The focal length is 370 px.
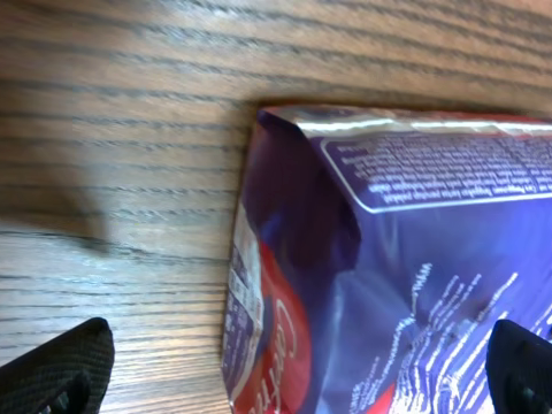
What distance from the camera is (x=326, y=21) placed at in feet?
0.322

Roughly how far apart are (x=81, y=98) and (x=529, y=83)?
151mm

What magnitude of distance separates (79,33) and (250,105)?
4.2 cm

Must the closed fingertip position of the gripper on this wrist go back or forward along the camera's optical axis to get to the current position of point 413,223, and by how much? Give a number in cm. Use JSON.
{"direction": "back", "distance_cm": 2.6}

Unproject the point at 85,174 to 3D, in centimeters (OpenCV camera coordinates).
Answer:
(-4.8, -0.8, 9.7)

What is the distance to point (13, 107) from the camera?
0.084m

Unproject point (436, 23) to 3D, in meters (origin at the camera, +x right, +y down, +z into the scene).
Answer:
(0.049, -0.055, 0.110)

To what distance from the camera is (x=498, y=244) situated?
0.078 meters

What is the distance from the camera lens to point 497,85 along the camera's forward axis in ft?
0.430

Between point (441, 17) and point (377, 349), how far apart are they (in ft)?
0.317

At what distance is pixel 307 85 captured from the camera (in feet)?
0.347

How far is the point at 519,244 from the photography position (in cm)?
8.1

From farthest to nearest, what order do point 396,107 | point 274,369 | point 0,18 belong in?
point 396,107
point 274,369
point 0,18

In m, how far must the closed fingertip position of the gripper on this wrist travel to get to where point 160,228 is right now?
0.050

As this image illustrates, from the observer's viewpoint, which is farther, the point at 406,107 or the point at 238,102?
the point at 406,107

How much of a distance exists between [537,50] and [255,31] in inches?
4.20

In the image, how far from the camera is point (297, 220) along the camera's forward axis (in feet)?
0.264

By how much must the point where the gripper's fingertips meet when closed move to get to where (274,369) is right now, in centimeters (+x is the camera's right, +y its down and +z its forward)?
(-0.4, 0.9, 0.4)

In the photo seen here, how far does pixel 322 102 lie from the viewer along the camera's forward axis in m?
0.110

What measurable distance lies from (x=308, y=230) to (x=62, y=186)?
2.54 inches

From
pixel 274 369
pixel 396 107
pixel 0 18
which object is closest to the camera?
pixel 0 18

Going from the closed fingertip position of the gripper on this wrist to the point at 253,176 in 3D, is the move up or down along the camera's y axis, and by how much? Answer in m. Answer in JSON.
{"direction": "up", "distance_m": 0.042}

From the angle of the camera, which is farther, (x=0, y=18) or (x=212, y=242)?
(x=212, y=242)

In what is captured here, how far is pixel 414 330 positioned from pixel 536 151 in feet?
0.194

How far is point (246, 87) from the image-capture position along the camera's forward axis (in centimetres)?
10.0

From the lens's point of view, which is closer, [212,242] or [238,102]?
[238,102]

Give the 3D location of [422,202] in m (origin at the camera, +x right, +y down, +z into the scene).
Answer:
(0.028, -0.001, 0.071)
